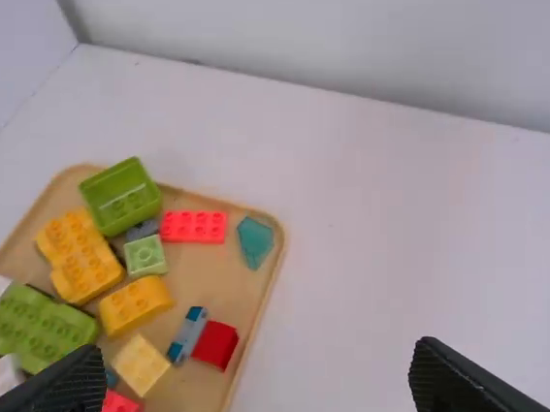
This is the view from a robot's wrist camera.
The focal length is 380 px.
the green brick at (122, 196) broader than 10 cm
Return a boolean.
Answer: false
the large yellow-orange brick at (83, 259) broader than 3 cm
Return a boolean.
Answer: true
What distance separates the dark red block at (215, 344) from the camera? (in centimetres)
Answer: 29.7
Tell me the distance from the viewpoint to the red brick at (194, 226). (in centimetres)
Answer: 37.3
